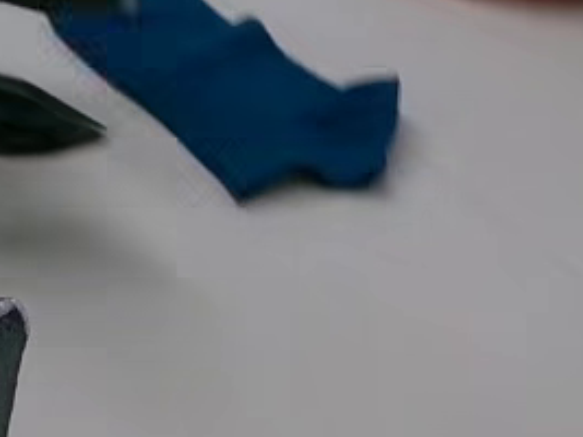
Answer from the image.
(1) Could you tell me how far apart the point at <429, 184> and the point at <322, 143> really are, in centimetres? Return JSON.
Solution: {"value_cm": 4.6}
(2) Compare the depth of the point at <164, 289> and the point at <429, 184>. Which is farther? Return JSON.
Solution: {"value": "point at <429, 184>"}
(3) Distance between the point at <477, 149> and the point at <164, 289> please
Use centimetres. Return JSON.
Solution: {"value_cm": 16.2}
(4) Quick one: depth of the point at <322, 143>, in centimetres? Return JSON.
Solution: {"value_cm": 35.4}
(5) what is distance of the point at <308, 210> to the camera
Use centimetres. Return JSON.
Solution: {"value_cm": 32.3}
(6) What depth does the camera see the point at <477, 149> at, in centimetres? Return JSON.
Solution: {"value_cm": 37.4}
(7) The point at <25, 250> — depth, in centimetres? Return JSON.
Solution: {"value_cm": 28.2}
(8) How much distance separates the camera from the point at <429, 228>, in centimetres? Return JSON.
Solution: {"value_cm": 32.6}
